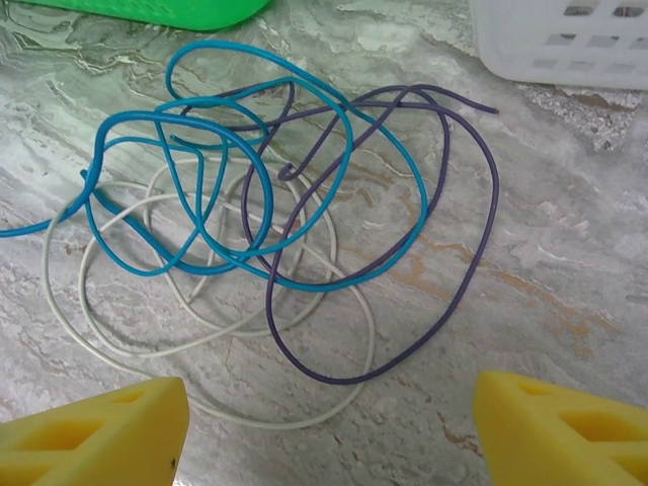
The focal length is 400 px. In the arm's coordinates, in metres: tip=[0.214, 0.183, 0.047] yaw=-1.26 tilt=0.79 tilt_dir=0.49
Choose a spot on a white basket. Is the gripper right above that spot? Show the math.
White basket: pixel (577, 43)
Where the gripper would land: (348, 389)
Gap right in the image ≈ 0.073 m
Gap up in the image ≈ 0.092 m
Image right, in the arm's axes = (cos(yaw), sin(yaw)) = (cos(-1.26), sin(-1.26)) = (0.306, -0.952)
Image up, in the arm's axes = (-sin(yaw), cos(yaw)) = (0.952, 0.306)
Move = gap right × image right + gap up × image up = 0.073 × (0.306, -0.952) + 0.092 × (0.952, 0.306) = (0.110, -0.041) m
Goal = tip + move = (0.214, 0.183) + (0.110, -0.041) = (0.324, 0.142) m
Distance to move = √(0.110² + (-0.041)²) = 0.117 m
Lined up (within 0.02 m)? 0.117 ≥ 0.02, so no
